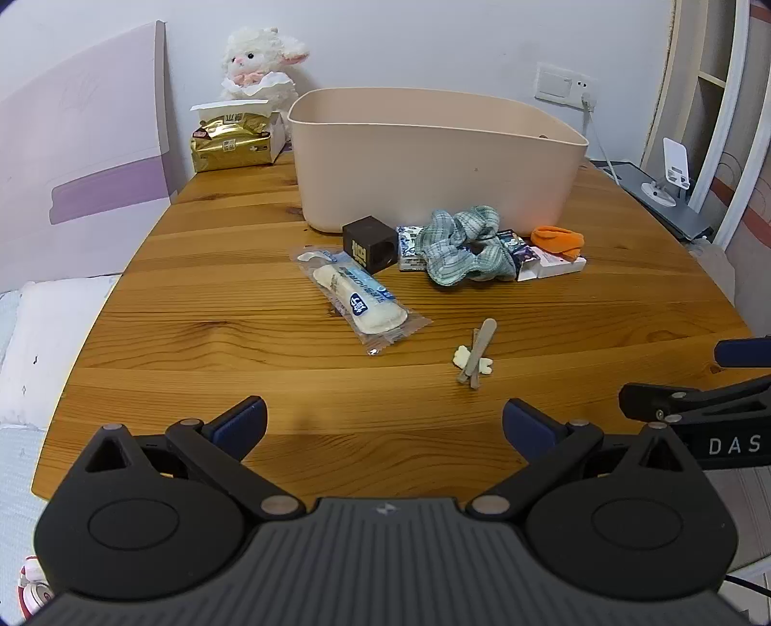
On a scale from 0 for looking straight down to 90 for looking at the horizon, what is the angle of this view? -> 45 degrees
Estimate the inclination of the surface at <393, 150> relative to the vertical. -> 3 degrees
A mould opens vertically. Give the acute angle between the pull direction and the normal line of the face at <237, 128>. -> 40 degrees
